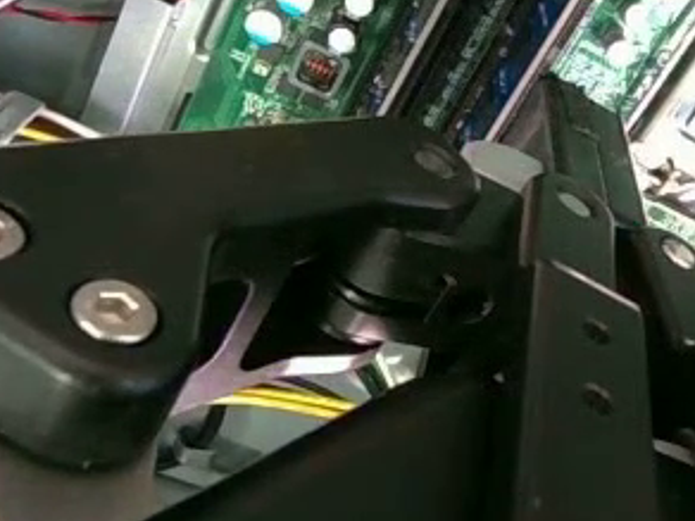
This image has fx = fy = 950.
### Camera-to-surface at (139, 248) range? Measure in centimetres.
The camera is 8.6 centimetres from the surface at (139, 248).

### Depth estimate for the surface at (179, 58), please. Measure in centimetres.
Estimated at 22.4 centimetres.

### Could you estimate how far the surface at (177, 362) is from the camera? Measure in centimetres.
Depth: 7.7 centimetres.

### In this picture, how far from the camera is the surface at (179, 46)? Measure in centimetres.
That's 22.2 centimetres.

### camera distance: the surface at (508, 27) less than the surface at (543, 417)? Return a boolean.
false

